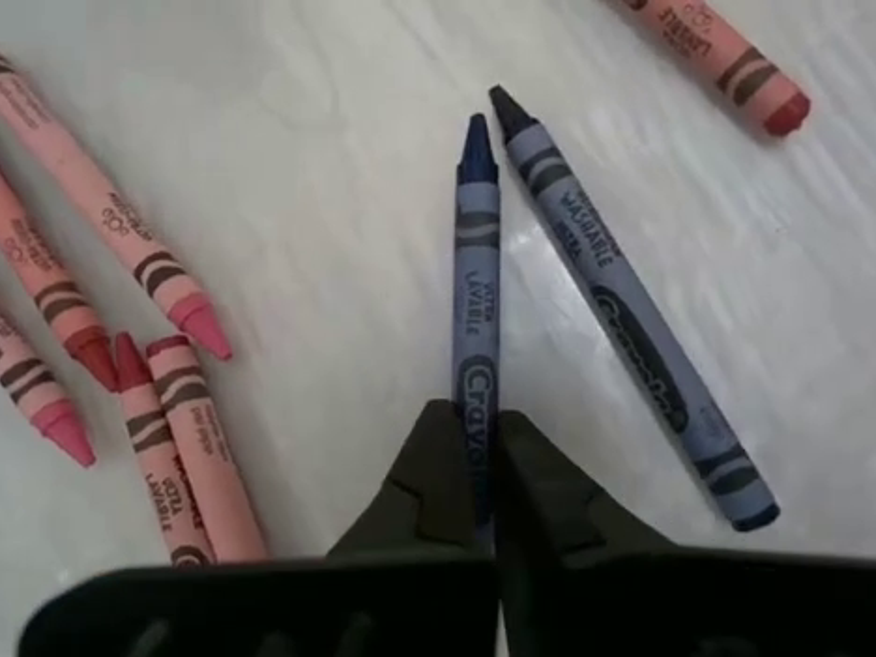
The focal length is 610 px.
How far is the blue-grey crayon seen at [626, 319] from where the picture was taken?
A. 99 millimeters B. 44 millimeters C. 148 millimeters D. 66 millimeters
A.

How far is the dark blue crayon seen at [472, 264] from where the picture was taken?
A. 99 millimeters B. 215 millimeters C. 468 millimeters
A.

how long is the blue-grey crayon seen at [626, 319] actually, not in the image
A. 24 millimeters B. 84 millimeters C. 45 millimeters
B.

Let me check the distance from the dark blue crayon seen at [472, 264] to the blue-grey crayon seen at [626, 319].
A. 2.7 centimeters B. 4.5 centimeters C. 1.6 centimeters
A.

